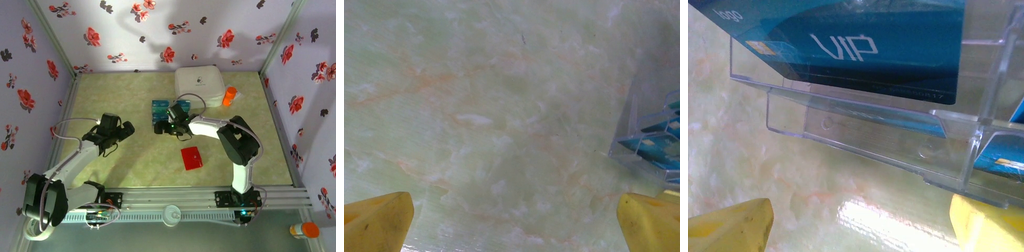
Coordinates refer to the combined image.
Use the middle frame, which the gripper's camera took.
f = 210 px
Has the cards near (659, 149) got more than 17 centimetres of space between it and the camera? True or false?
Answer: True.
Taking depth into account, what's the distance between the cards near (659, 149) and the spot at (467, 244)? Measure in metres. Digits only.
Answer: 0.212
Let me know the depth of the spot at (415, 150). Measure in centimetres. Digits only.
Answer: 15.5
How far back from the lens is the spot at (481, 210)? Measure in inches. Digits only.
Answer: 6.8
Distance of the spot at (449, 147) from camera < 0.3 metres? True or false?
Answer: True.
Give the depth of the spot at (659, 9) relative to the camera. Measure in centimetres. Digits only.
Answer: 27.0
